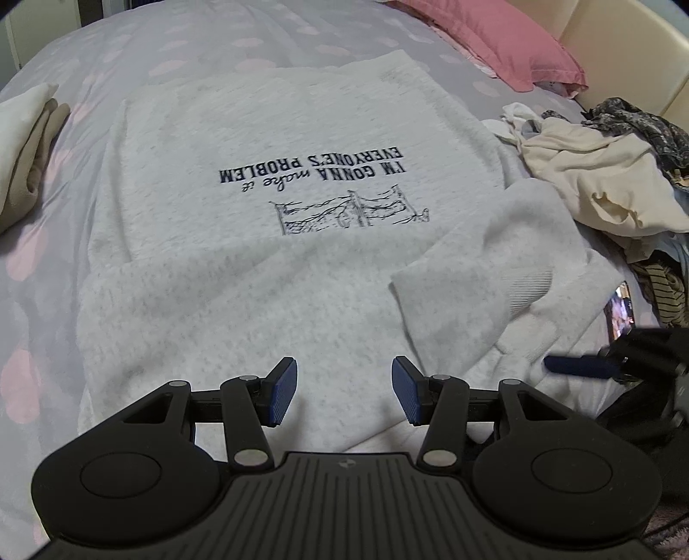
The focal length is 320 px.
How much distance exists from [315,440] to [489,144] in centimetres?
42.7

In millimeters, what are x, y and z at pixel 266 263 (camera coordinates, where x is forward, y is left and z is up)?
(246, 62, 18)

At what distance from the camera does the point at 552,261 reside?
11.47 inches

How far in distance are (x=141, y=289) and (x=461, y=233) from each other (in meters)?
0.267

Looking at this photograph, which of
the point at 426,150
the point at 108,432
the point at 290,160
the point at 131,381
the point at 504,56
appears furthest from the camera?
the point at 504,56

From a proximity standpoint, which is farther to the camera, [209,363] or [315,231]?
[315,231]

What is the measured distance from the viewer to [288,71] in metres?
0.452

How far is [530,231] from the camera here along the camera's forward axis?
0.969 feet

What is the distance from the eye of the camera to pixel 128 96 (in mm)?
354

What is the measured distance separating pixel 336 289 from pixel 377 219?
0.099m

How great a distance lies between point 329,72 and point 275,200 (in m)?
0.339

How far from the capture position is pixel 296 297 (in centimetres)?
24.7

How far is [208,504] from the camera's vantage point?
0.045m

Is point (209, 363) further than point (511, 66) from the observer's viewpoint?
No

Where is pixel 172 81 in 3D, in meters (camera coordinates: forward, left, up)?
(0.397, 0.291, 0.342)

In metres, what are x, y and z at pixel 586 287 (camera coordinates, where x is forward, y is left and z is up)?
(0.262, -0.248, -0.002)

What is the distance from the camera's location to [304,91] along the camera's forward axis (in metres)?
0.423

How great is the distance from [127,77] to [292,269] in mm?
556

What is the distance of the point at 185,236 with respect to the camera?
0.262m

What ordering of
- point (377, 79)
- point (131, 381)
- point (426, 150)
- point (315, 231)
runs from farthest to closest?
1. point (377, 79)
2. point (426, 150)
3. point (315, 231)
4. point (131, 381)

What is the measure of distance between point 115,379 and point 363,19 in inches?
41.81

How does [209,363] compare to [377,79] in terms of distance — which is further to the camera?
[377,79]

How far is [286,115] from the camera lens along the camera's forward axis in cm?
38.2
